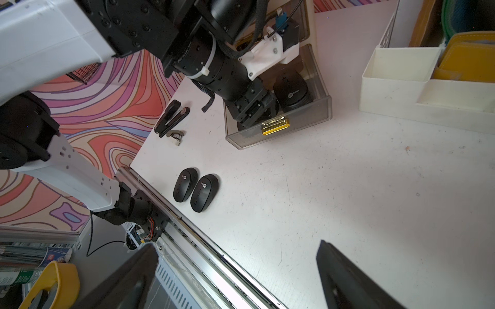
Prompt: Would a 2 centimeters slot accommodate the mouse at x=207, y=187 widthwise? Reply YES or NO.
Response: NO

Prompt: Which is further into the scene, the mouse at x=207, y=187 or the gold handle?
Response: the mouse

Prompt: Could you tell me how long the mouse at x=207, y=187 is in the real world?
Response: approximately 9.8 centimeters

